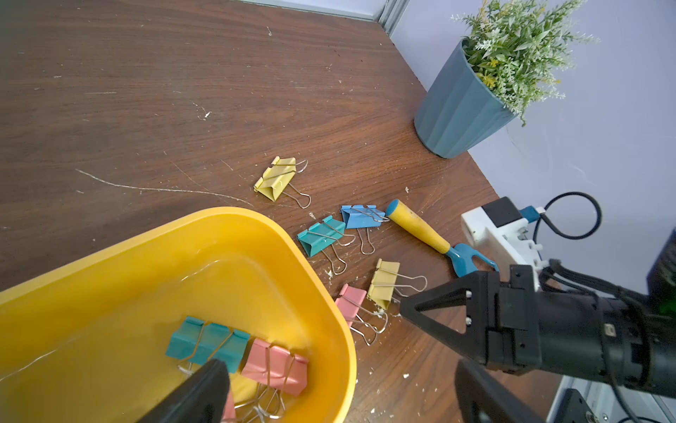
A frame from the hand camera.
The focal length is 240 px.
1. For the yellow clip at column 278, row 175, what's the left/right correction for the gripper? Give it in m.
Best guess: 0.066m left.
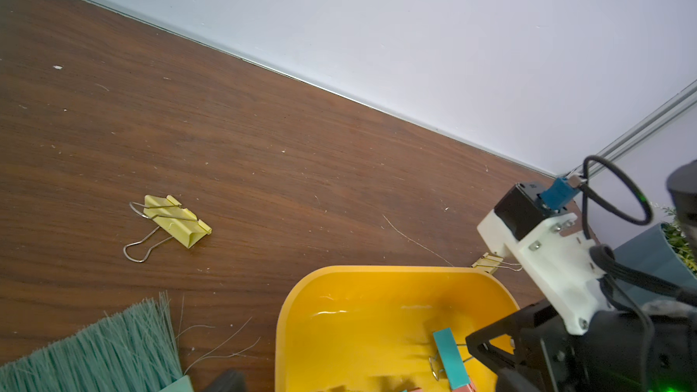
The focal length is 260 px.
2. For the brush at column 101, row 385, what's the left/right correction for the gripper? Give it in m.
Best guess: 0.179m left.
